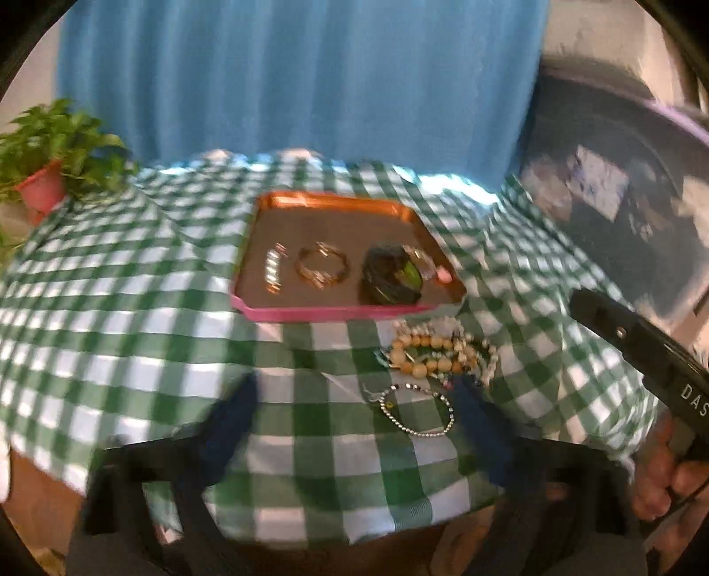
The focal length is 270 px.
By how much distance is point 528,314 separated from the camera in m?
0.30

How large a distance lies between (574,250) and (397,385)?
0.53 metres

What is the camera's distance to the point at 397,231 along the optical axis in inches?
16.01

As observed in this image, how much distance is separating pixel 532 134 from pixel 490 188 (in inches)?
8.98

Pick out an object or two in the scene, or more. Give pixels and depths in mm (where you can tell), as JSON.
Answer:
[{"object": "blue curtain", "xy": [310, 79], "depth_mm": 451}, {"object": "silver bead bracelet", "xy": [417, 410]}, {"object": "orange tray", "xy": [336, 203], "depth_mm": 430}, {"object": "gold bangle", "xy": [321, 265]}, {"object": "dark storage bin", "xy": [620, 199]}, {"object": "dark bracelet", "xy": [389, 275]}]

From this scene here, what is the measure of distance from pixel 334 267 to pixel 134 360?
24.1 centimetres

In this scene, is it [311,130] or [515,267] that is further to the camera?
[311,130]

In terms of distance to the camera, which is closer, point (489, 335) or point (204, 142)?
point (489, 335)

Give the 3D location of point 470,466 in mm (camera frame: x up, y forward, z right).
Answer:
(-129, 167, 89)

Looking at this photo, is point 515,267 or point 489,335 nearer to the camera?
point 489,335

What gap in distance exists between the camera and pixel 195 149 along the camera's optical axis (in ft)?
1.65

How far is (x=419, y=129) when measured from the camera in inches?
19.80

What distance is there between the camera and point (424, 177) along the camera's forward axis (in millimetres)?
601

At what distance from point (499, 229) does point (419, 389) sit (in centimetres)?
42.8

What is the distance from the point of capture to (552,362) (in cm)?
23.9

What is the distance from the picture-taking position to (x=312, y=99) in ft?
1.60

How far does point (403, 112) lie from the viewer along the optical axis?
0.48 meters

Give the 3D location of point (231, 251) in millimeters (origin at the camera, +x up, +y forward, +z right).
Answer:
(57, 298, -148)
